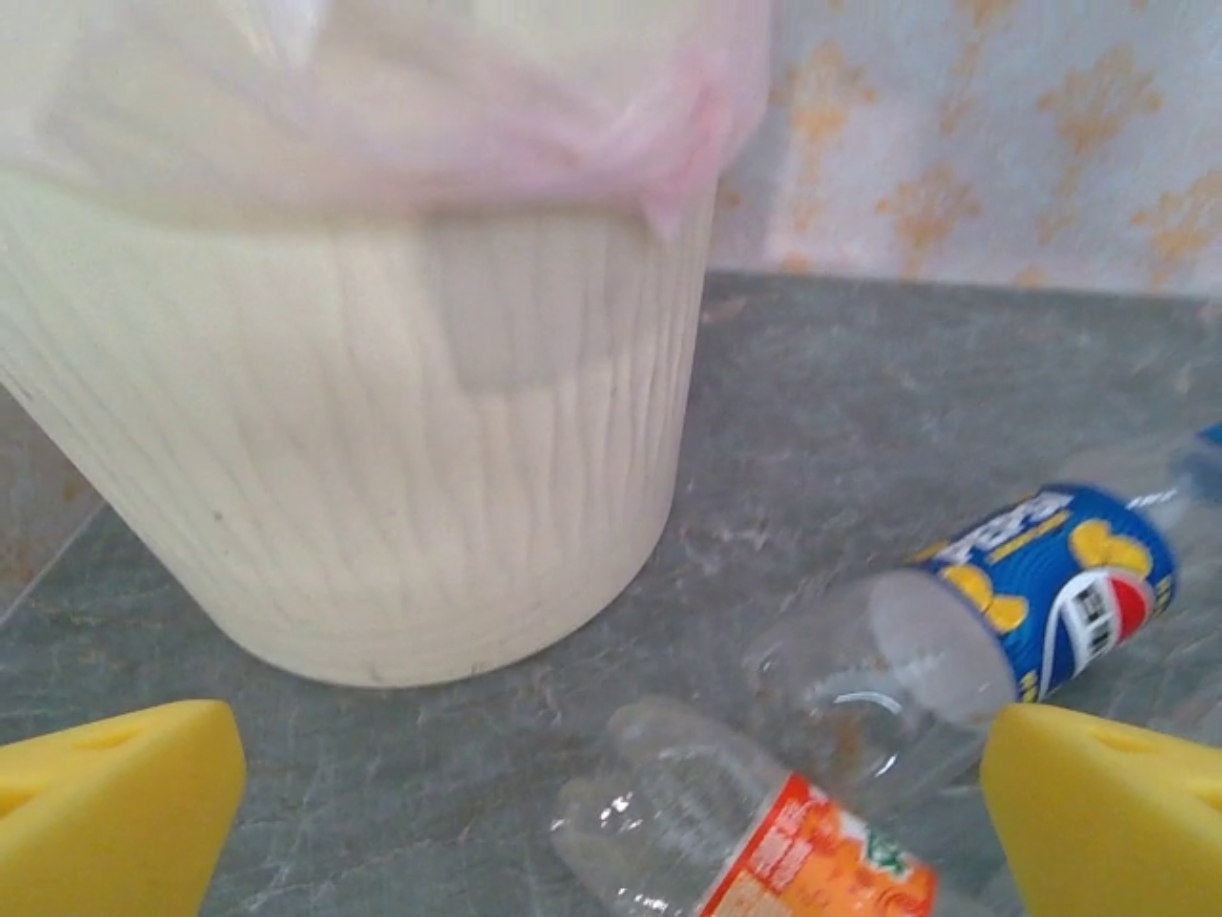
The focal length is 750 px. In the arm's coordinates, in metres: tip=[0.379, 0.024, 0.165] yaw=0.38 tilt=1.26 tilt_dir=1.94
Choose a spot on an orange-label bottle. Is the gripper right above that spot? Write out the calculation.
Orange-label bottle: at (812, 860)
Going straight down, the gripper lands: below the image
Gap right in the image ≈ 0.046 m
Gap up in the image ≈ 0.018 m
Image right, in the arm's axes = (cos(yaw), sin(yaw)) = (cos(0.38), sin(0.38)) = (0.929, 0.371)
Image up, in the arm's axes = (-sin(yaw), cos(yaw)) = (-0.371, 0.929)
Move = gap right × image right + gap up × image up = 0.046 × (0.929, 0.371) + 0.018 × (-0.371, 0.929) = (0.036, 0.034) m
Goal = tip + move = (0.379, 0.024) + (0.036, 0.034) = (0.415, 0.058) m
Length of the move = √(0.036² + 0.034²) = 0.050 m
Lined up (within 0.02 m)? 0.050 ≥ 0.02, so no
